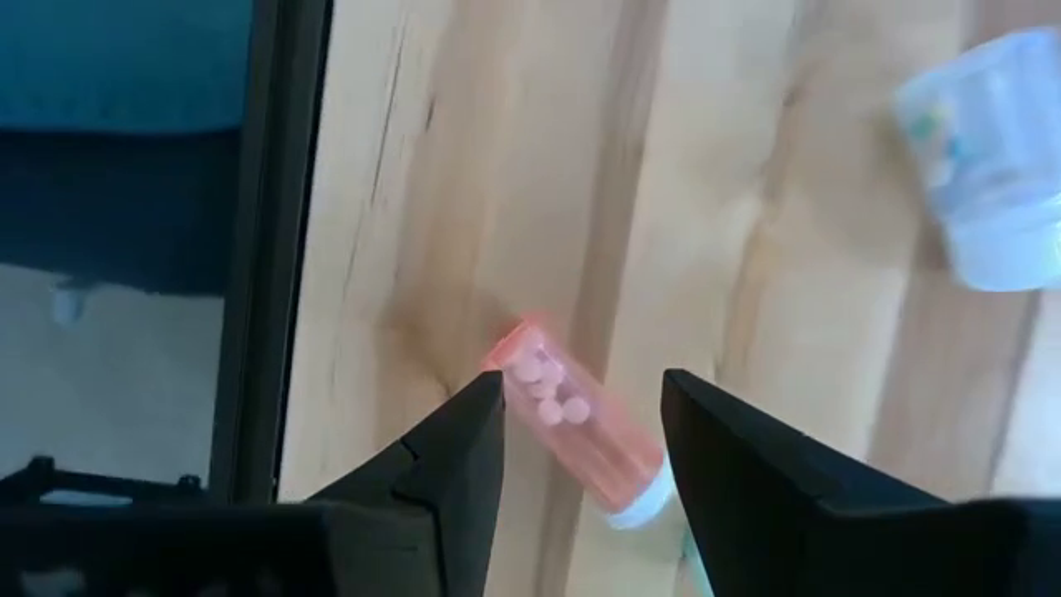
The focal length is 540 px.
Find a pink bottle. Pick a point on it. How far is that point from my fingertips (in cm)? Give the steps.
Where the fingertips would meet: pixel (594, 391), depth ≈ 10.9 cm
Pink bottle: pixel (609, 453), depth ≈ 16.2 cm
Forward = object depth - fingertip depth = 16.2 - 10.9 = 5.3 cm
Right of the fingertips ≈ 1.0 cm
Down from the fingertips ≈ 2.8 cm
Distance = √(forward² + right² + down²) = √(5.3² + 1.0² + 2.8²) = 6.1 cm
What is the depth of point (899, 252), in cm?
16.2
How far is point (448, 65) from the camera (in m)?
0.152
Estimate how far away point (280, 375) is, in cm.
16.2
